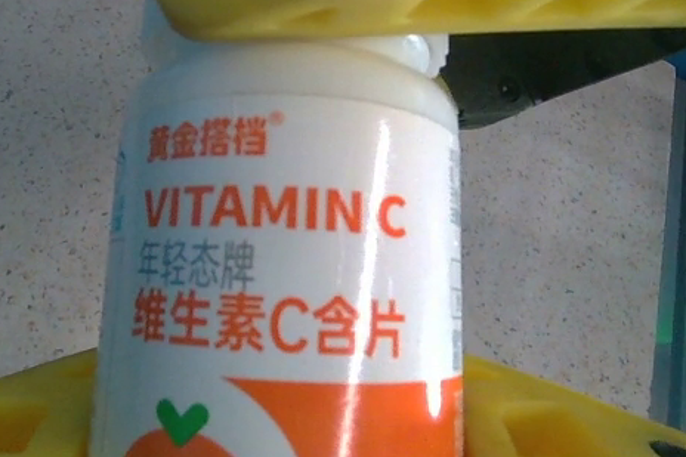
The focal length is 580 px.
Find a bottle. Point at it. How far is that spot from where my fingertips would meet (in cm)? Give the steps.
Where the fingertips would meet: pixel (270, 377), depth ≈ 9.3 cm
Bottle: pixel (278, 377), depth ≈ 5.2 cm
Ahead = object depth - fingertip depth = 5.2 - 9.3 = -4.1 cm
Right of the fingertips ≈ 0.0 cm
Down from the fingertips ≈ -1.5 cm
Straight-line distance = √(ahead² + right² + down²) = √((-4.1)² + 0.0² + (-1.5)²) = 4.4 cm
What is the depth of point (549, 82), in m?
0.124
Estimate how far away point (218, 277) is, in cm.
5.5
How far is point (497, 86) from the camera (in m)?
0.126
